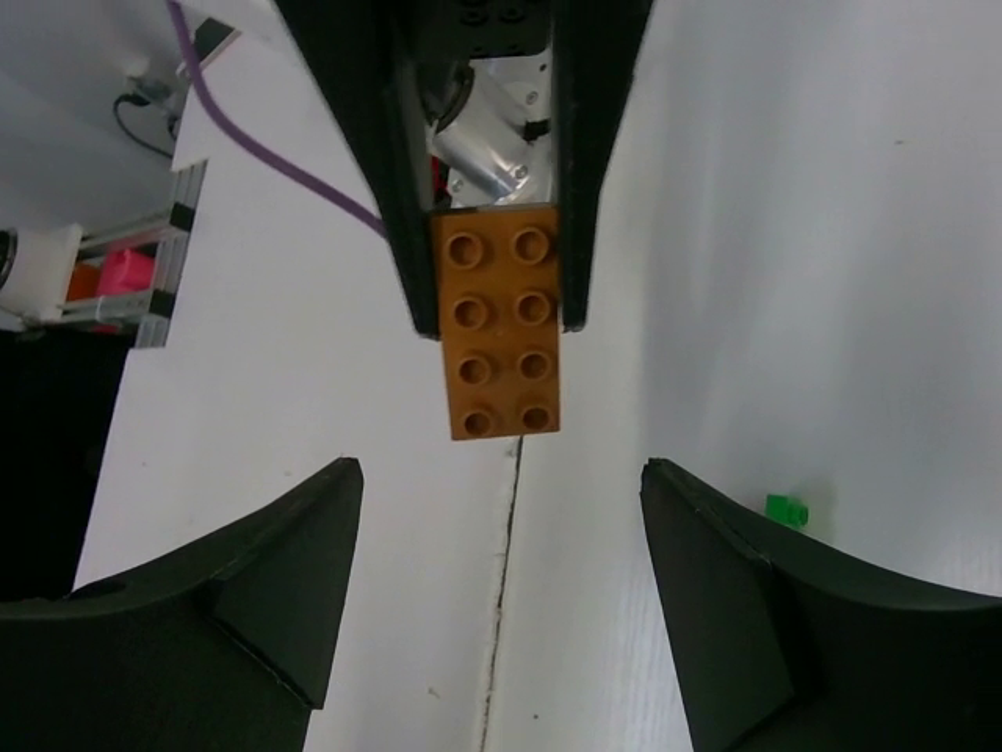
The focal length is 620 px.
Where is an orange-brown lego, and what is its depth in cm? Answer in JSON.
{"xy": [495, 254], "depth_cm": 15.3}
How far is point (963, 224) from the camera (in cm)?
29.0
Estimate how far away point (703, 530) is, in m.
0.104
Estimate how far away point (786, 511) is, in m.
0.285
